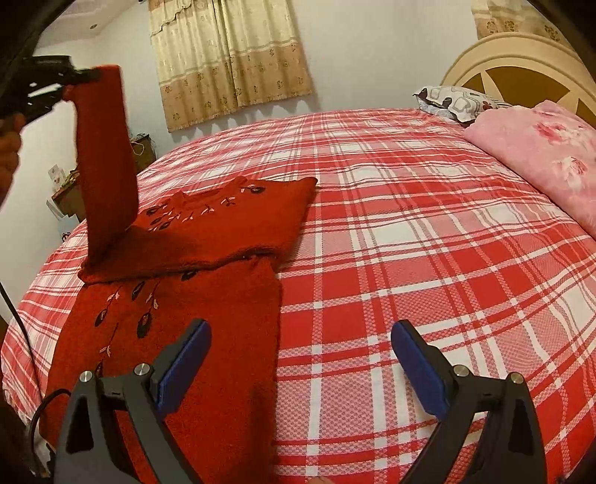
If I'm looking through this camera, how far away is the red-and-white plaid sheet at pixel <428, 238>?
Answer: 210 millimetres
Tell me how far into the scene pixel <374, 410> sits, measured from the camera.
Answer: 107 millimetres
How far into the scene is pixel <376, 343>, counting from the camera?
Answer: 141 millimetres
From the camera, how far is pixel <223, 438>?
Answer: 105 millimetres
